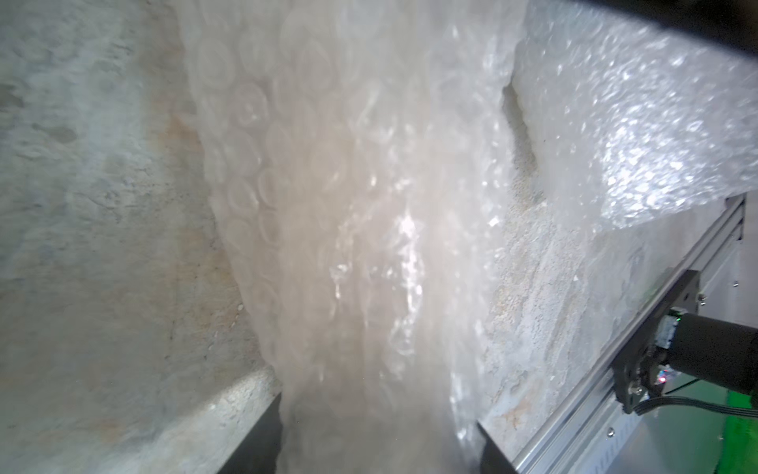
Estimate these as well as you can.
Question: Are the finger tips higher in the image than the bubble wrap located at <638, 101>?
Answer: no

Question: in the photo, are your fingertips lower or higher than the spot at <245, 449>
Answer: higher

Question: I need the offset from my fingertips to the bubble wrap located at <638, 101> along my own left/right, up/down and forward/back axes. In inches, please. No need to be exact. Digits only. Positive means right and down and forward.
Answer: (5, -3, 3)

